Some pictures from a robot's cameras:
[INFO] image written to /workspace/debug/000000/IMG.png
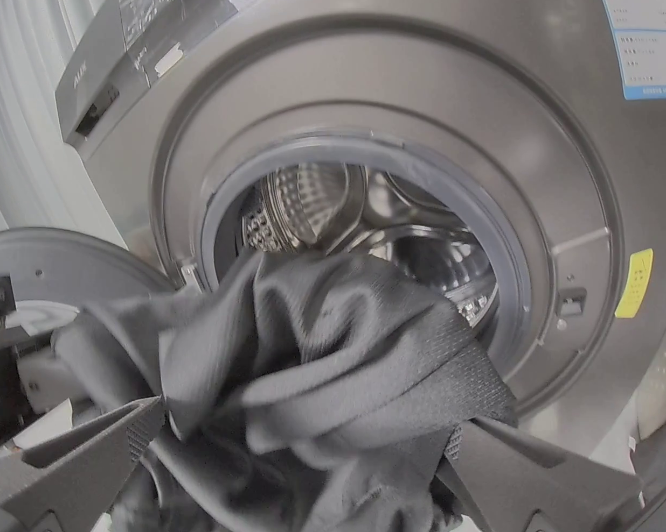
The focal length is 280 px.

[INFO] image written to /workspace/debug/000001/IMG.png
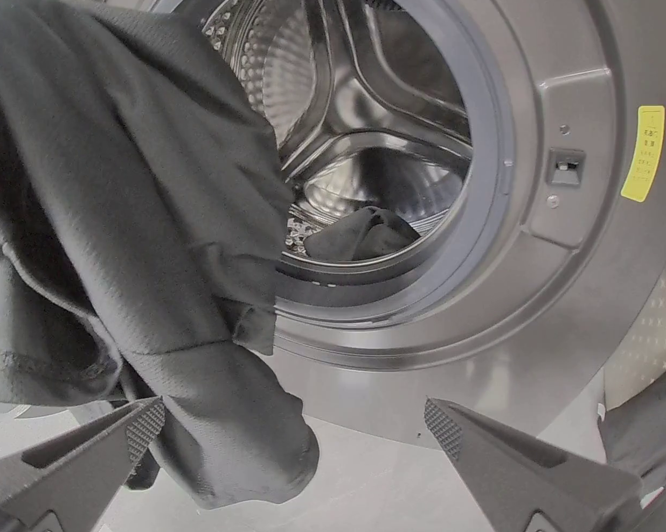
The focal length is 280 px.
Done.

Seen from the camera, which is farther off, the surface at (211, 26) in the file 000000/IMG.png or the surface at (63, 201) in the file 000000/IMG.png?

the surface at (63, 201) in the file 000000/IMG.png

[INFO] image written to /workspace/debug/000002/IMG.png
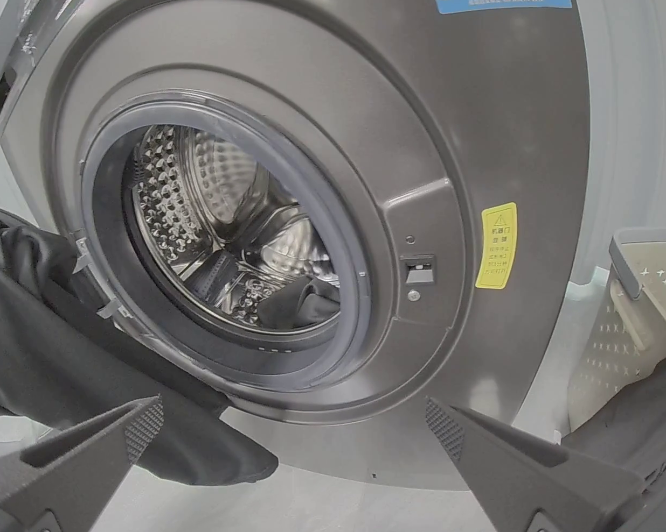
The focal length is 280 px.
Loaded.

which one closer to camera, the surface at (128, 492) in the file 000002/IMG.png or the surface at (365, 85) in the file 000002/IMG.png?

the surface at (365, 85) in the file 000002/IMG.png

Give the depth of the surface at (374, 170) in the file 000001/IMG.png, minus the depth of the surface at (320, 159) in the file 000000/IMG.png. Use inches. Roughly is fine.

12 inches

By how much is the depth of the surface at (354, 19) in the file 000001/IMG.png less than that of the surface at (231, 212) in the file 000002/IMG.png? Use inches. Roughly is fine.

9 inches

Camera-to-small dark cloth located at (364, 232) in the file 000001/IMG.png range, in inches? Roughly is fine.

14 inches

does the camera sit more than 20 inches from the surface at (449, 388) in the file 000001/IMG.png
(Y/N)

N

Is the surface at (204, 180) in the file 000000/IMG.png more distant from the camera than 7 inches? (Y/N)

Y

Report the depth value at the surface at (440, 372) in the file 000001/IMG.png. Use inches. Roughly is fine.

11 inches

